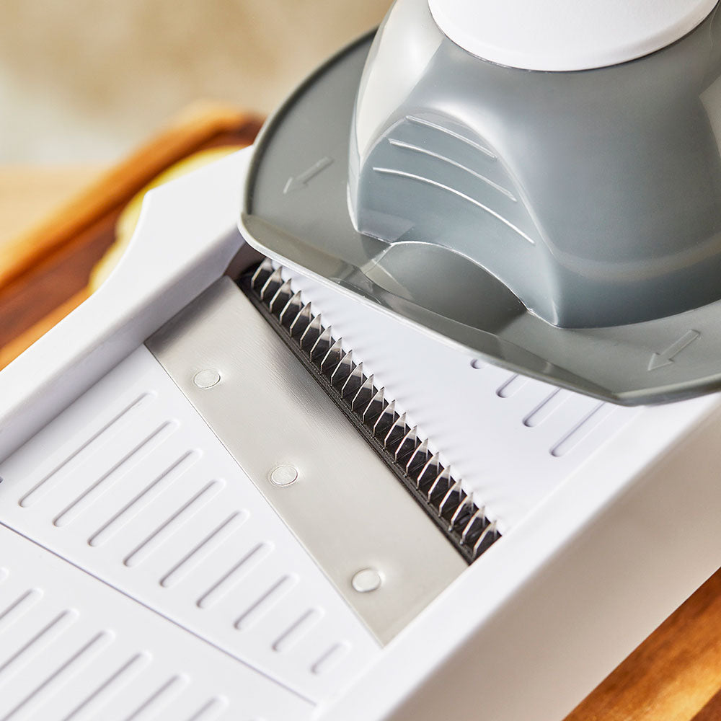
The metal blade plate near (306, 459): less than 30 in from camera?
yes

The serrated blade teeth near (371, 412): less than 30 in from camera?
yes

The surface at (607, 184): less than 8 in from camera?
no

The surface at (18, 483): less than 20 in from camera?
yes

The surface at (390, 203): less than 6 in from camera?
no

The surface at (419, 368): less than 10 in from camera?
no

